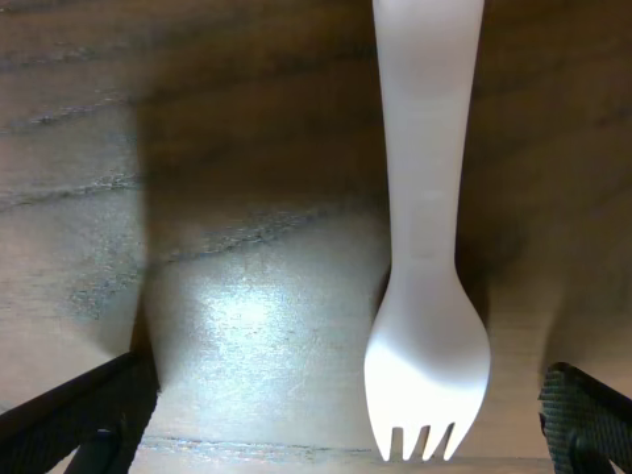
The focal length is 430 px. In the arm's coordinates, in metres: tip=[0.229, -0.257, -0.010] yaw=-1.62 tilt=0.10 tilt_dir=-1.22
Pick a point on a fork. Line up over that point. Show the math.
Fork: at (428, 353)
Where the gripper would land: (341, 382)
Error right in the picture ≈ 0.017 m
Error up in the picture ≈ 0.015 m
Picture right, in the arm's axes = (cos(yaw), sin(yaw)) = (cos(-1.62), sin(-1.62)) = (-0.049, -0.999)
Picture up, in the arm's axes = (-sin(yaw), cos(yaw)) = (0.999, -0.049)
Move = error right × picture right + error up × picture up = 0.017 × (-0.049, -0.999) + 0.015 × (0.999, -0.049) = (0.014, -0.018) m
Goal = tip + move = (0.229, -0.257) + (0.014, -0.018) = (0.243, -0.275) m
Distance to move = √(0.014² + (-0.018)²) = 0.023 m
Lined up before the move (within 0.02 m)? 0.023 ≥ 0.02, so no
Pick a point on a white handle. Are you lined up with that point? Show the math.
White handle: at (428, 28)
Where the gripper would land: (341, 382)
Error right in the picture ≈ 0.013 m
Error up in the picture ≈ 0.073 m
Picture right, in the arm's axes = (cos(yaw), sin(yaw)) = (cos(-1.62), sin(-1.62)) = (-0.049, -0.999)
Picture up, in the arm's axes = (-sin(yaw), cos(yaw)) = (0.999, -0.049)
Move = error right × picture right + error up × picture up = 0.013 × (-0.049, -0.999) + 0.073 × (0.999, -0.049) = (0.072, -0.017) m
Goal = tip + move = (0.229, -0.257) + (0.072, -0.017) = (0.301, -0.274) m
Distance to move = √(0.072² + (-0.017)²) = 0.074 m
Lined up (within 0.02 m)? 0.074 ≥ 0.02, so no
